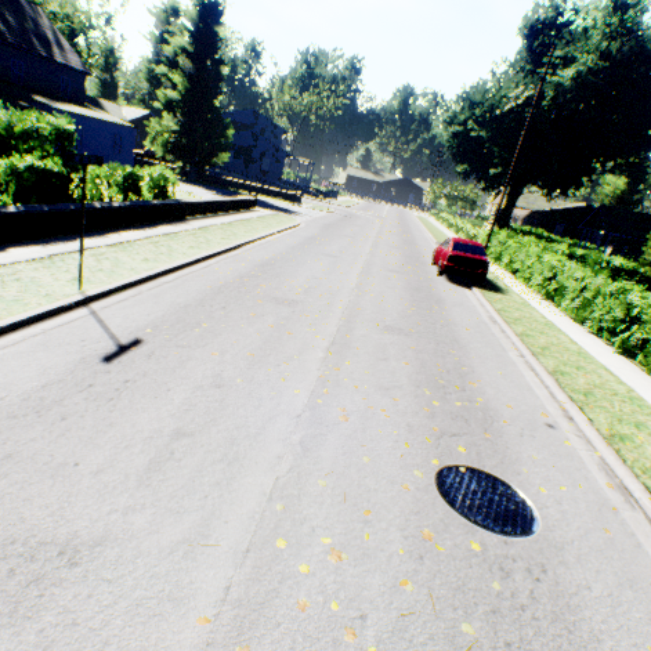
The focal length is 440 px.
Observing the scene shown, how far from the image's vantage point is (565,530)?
4.90 m

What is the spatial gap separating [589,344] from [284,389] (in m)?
10.4

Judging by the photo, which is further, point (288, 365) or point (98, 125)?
point (98, 125)

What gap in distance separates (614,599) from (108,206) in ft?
47.1

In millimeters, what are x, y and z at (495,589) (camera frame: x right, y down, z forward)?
(1456, 2282, 3881)

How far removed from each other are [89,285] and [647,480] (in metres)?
9.60

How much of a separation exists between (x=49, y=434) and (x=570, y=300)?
1705 centimetres

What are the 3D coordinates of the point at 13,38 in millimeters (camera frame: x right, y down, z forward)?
(-22169, -20330, 30408)

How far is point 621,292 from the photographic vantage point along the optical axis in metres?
14.0

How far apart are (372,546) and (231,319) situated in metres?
5.56

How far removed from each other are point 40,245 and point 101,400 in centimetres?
704

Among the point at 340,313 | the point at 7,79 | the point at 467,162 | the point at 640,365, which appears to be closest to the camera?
the point at 340,313

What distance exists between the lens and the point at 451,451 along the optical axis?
19.3 feet

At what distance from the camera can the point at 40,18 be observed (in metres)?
36.0

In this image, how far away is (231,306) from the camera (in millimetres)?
9404

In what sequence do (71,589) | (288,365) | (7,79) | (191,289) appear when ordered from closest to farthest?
(71,589) < (288,365) < (191,289) < (7,79)

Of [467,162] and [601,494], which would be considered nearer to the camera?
[601,494]

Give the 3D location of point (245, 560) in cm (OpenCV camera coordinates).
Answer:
(-66, 189, 353)

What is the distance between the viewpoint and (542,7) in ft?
144

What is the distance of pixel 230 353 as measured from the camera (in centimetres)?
715

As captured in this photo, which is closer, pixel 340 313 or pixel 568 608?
pixel 568 608

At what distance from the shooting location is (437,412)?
6.85 meters

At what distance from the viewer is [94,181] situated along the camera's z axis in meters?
13.4
